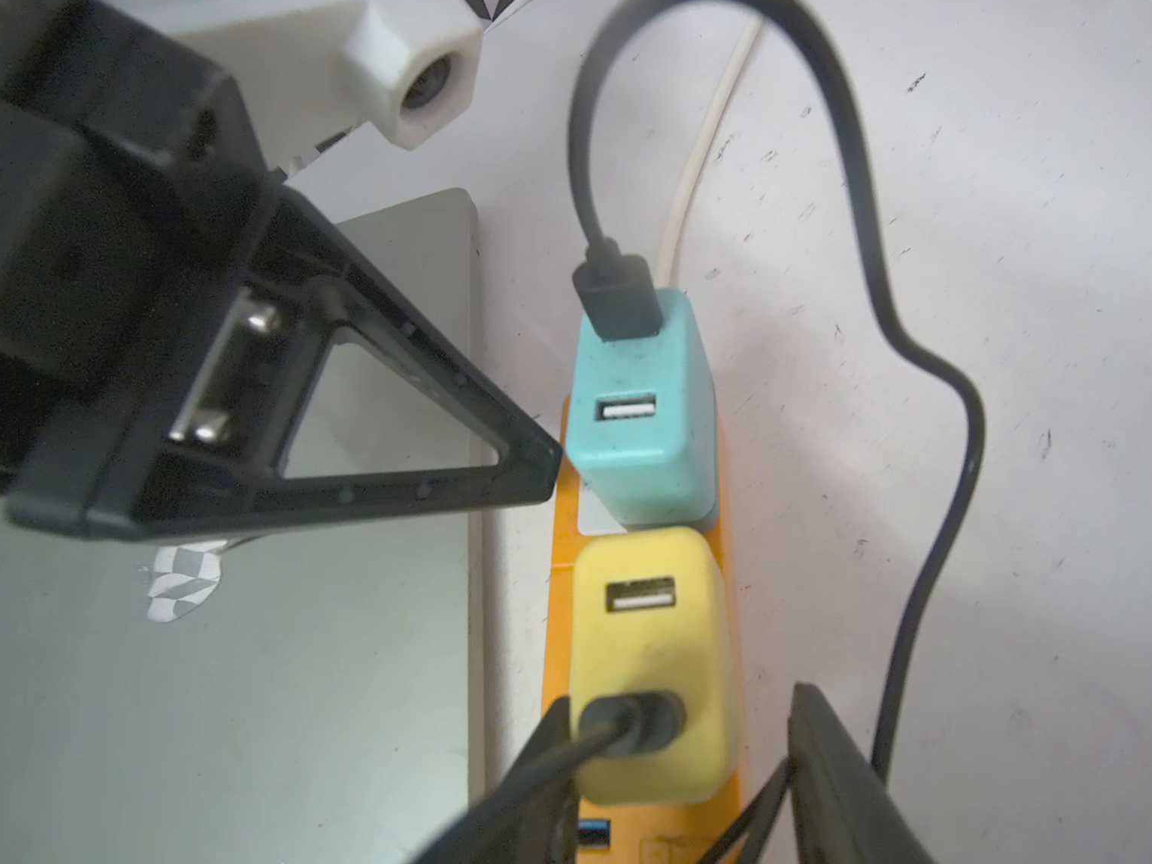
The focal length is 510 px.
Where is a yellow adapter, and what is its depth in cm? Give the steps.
Position in the image: (649, 596)
Edges: (571, 670), (734, 662)
Size in pixels = sqrt((734 - 571)**2 + (670 - 662)**2) = 163 px
True size ~ 2.8 cm
Distance = focal length * true size / size in pixels = 510 * 2.8 / 163 = 8.8 cm
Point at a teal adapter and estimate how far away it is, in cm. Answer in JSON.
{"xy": [643, 398], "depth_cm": 10.4}
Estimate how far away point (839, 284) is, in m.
0.201
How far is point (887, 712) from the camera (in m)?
0.138
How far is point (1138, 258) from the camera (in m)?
0.187
